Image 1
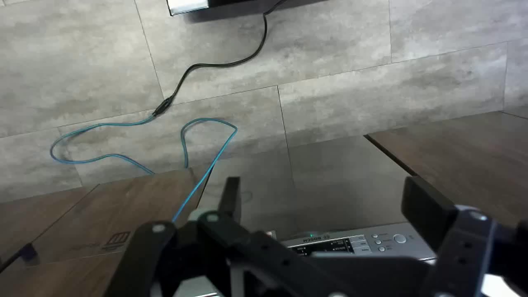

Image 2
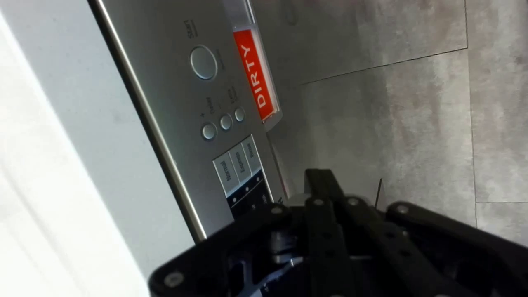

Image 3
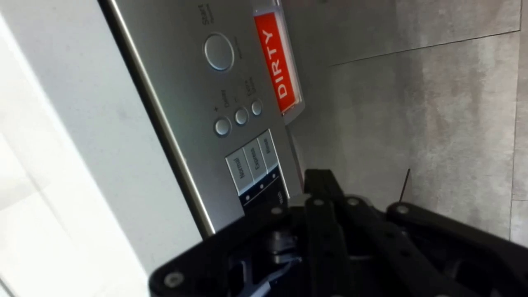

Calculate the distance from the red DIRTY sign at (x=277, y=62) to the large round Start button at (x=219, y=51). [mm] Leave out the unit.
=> 76
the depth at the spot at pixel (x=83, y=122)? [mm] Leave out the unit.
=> 127
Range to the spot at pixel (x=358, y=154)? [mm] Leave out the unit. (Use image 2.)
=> 983
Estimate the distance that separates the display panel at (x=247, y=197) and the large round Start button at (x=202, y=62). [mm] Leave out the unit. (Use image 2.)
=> 101
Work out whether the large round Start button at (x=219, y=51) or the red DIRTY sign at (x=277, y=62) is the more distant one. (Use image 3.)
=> red DIRTY sign
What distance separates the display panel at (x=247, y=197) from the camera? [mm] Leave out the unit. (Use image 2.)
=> 226
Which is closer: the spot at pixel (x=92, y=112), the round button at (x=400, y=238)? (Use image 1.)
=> round button at (x=400, y=238)
